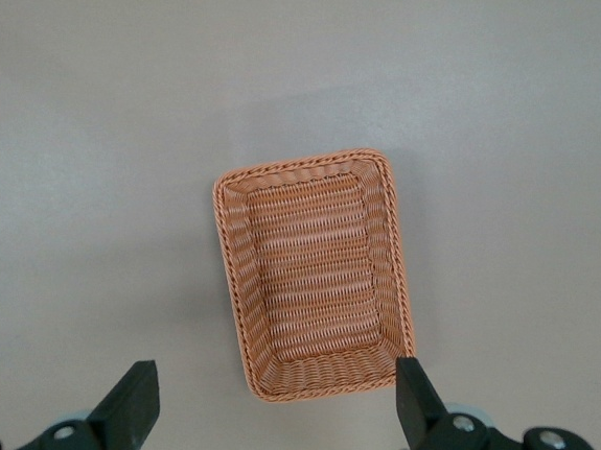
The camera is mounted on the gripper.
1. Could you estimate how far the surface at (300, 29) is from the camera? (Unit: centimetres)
Approximately 56.8 cm
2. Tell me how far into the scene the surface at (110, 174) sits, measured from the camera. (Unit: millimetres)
Approximately 608 mm
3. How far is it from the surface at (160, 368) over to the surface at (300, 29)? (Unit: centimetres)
Approximately 55.7 cm
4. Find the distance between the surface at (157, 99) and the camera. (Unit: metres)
Approximately 0.589 m
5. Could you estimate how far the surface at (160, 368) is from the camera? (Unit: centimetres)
Approximately 64.5 cm
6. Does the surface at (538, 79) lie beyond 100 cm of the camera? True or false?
False
